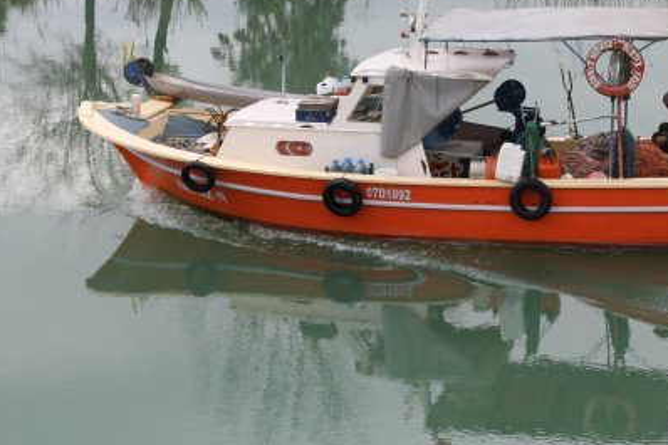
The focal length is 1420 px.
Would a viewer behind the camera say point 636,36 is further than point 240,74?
No

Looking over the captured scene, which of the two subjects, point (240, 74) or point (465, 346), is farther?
point (240, 74)

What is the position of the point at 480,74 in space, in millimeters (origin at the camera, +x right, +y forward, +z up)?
(1284, 12307, 1291)

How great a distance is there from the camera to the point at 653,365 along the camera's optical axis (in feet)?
34.9

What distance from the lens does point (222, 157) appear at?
12.9 metres

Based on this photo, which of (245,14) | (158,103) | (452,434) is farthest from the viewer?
(245,14)

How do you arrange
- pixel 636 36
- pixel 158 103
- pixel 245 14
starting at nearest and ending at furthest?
pixel 636 36
pixel 158 103
pixel 245 14

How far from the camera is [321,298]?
39.6ft

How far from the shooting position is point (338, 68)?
1899 cm

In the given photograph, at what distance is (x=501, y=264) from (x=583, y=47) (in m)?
7.36

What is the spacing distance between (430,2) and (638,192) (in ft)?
35.1

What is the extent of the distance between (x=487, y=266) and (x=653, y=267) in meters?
1.41

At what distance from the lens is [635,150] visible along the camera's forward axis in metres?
12.1

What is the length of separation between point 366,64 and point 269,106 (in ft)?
3.86

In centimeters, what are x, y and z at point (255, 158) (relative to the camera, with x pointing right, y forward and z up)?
(-70, 1280, 58)

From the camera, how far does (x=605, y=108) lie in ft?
52.5

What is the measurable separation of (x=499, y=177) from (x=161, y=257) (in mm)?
3198

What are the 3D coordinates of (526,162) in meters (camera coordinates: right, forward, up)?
(1.62, 11.90, 0.51)

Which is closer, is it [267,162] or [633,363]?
[633,363]

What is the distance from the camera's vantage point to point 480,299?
11.8m

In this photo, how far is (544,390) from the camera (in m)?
10.5

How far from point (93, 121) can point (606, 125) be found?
18.2 feet

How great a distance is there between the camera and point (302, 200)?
41.4ft
